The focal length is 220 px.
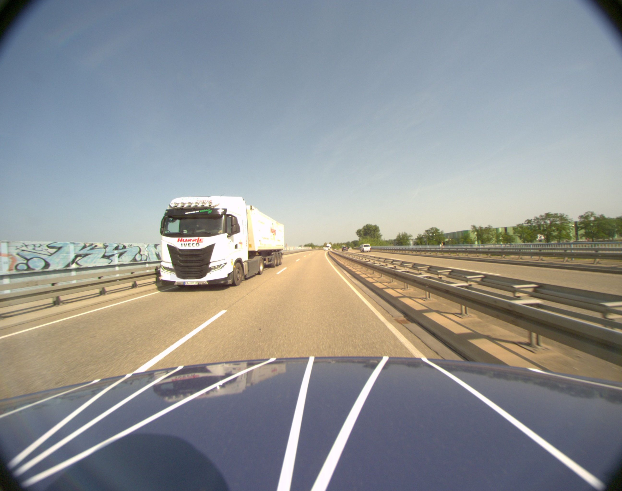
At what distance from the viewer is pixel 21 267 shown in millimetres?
7651

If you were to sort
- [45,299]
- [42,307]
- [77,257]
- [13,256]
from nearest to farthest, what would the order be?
[45,299] < [42,307] < [13,256] < [77,257]

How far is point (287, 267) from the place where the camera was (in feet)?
59.4

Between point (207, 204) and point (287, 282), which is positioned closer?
point (207, 204)

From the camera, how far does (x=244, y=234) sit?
402 inches

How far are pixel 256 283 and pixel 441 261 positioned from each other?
17.3 metres

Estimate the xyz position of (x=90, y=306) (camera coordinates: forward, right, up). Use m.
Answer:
(6.60, -6.70, -1.78)

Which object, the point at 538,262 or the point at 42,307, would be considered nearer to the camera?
the point at 42,307

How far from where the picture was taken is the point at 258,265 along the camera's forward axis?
40.6 ft

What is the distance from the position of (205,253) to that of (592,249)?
18.1 metres

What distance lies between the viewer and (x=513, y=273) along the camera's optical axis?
1129 centimetres

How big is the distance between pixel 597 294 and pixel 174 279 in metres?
14.0

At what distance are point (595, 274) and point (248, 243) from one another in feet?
52.6

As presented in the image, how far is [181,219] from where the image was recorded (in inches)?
328

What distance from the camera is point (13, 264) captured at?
747 centimetres

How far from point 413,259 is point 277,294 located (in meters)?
19.9

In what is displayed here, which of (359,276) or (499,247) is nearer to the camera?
(359,276)

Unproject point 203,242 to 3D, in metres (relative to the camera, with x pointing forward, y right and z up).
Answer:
(7.98, -3.97, 0.22)

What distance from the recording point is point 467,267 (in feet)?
47.7

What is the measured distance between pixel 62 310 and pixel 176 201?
4634mm

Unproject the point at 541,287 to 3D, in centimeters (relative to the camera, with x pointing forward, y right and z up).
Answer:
(812, 851, -146)

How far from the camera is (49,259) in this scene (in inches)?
332

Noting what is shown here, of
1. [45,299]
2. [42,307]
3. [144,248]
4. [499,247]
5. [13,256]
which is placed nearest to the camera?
[45,299]
